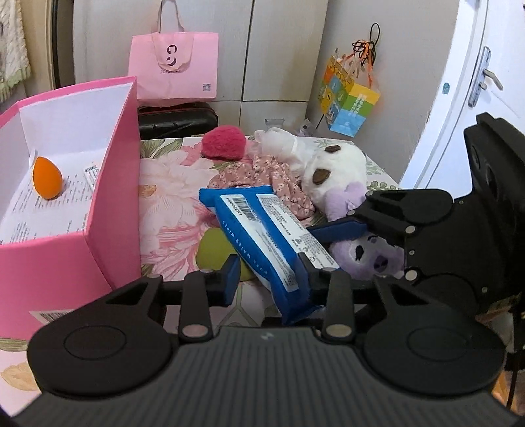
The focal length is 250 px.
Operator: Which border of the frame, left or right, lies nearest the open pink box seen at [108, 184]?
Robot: Left.
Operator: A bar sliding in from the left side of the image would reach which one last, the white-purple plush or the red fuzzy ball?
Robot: The white-purple plush.
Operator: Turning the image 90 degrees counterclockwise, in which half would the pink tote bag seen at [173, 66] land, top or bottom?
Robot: Bottom.
